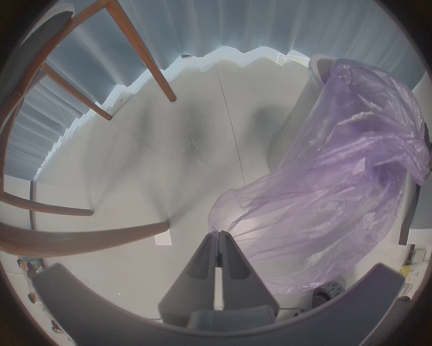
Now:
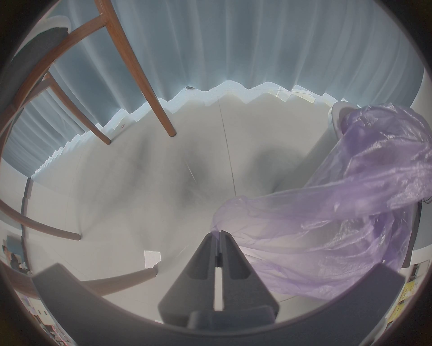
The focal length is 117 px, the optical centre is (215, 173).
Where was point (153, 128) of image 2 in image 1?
[153, 97]
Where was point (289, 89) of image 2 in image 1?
[285, 53]
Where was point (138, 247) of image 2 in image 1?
[149, 206]
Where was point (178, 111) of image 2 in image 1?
[175, 78]
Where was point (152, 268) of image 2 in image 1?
[164, 222]
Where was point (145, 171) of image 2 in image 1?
[150, 135]
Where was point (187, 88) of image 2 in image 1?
[183, 56]
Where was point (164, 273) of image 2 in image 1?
[175, 226]
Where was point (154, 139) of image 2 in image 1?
[155, 106]
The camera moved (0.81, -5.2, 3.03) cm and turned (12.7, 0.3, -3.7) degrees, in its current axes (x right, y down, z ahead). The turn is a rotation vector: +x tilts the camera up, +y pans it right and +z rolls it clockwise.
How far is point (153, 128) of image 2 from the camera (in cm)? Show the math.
Match in image 1: (153, 97)
Lens distortion: too large to triangulate
Depth by eye ≈ 41.0 cm
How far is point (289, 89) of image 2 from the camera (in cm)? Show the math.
Match in image 1: (285, 53)
Lens distortion: too large to triangulate
Depth by eye ≈ 41.6 cm
